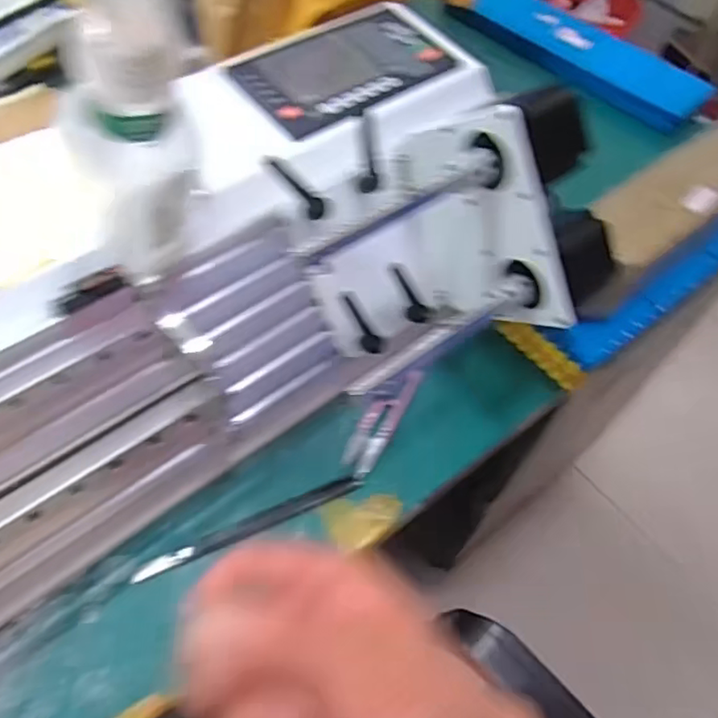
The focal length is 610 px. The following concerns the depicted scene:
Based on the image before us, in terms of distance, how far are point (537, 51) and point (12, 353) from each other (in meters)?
0.726

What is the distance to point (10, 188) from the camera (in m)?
0.542

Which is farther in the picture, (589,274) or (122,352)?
(589,274)

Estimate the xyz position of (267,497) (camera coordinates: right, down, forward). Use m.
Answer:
(-0.065, 0.099, 0.440)

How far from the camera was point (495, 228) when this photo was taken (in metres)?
0.399

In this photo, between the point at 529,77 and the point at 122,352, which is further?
the point at 529,77

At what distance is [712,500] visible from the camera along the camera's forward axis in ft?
5.170

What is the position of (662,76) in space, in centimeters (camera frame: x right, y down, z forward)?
(36.7, -34.2, 74.1)

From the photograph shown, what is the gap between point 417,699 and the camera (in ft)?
0.743

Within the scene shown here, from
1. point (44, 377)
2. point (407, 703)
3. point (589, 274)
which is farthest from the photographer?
point (589, 274)

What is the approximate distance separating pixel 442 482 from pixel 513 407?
8.9cm

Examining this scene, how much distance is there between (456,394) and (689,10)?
2.206 meters

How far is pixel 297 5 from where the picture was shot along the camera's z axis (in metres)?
0.624

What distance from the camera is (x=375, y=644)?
0.751 feet

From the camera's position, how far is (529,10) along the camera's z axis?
0.789 meters

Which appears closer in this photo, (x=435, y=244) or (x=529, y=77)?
(x=435, y=244)

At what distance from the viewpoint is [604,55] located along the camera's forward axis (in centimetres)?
76.1

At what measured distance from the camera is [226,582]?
0.244 meters

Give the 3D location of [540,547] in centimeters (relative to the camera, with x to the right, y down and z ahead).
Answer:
(37.0, 38.5, 126.7)

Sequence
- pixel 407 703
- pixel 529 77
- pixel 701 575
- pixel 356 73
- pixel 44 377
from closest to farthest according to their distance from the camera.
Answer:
pixel 407 703 < pixel 44 377 < pixel 356 73 < pixel 529 77 < pixel 701 575

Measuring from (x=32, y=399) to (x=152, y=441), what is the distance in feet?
0.235

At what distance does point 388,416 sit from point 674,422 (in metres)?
1.489

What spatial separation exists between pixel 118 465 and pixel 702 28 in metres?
2.373
